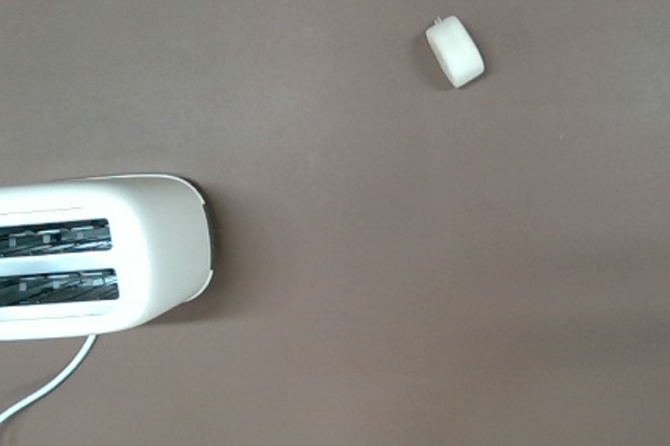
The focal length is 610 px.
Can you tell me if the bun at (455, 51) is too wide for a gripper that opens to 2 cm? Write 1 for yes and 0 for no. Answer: 1
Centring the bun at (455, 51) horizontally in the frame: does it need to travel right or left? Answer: Left.
